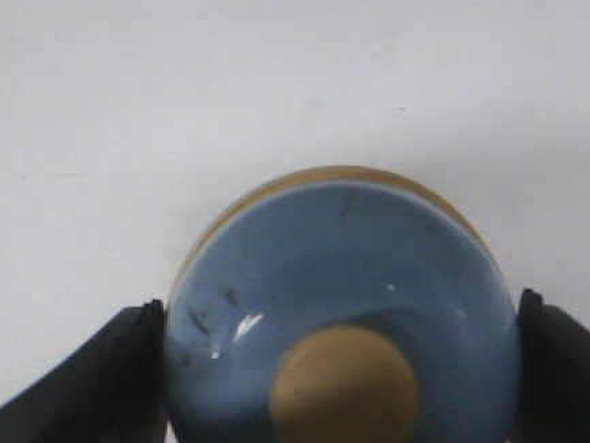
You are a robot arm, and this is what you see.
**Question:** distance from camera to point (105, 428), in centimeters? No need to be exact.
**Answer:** Around 9 cm.

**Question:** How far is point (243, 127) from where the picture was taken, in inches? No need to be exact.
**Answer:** Roughly 9 in from the viewpoint.

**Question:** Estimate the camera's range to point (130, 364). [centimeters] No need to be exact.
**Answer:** Depth: 10 cm.

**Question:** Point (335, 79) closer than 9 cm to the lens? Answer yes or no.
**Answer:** No

